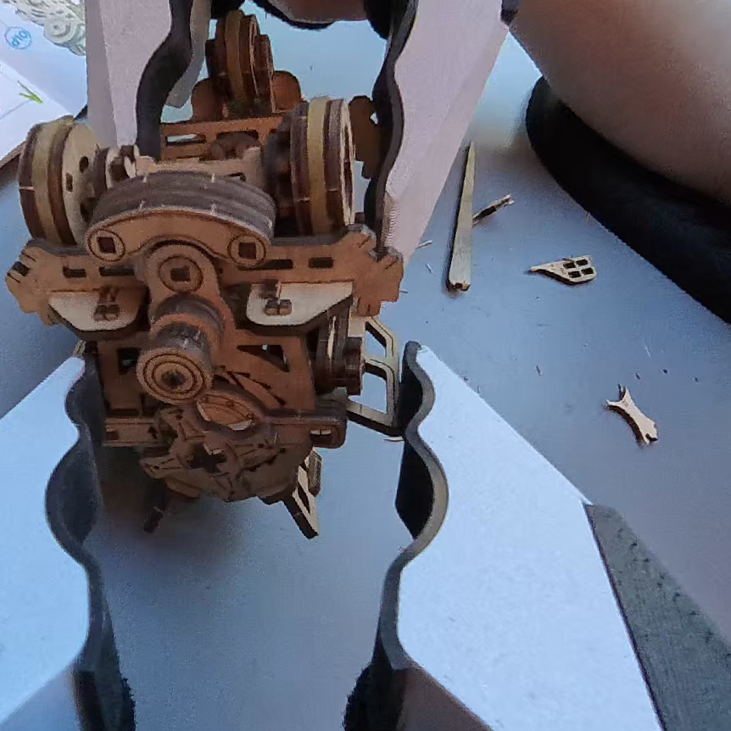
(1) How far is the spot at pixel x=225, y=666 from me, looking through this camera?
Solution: I'd estimate 15.5cm.
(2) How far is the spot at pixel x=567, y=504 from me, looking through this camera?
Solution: I'd estimate 9.6cm.
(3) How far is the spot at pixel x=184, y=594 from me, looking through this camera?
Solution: I'd estimate 15.8cm.
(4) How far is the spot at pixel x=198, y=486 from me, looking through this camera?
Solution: I'd estimate 14.5cm.
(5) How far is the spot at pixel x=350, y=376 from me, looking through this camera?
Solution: I'd estimate 13.8cm.
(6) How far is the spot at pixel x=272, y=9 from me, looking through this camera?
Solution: I'd estimate 25.3cm.
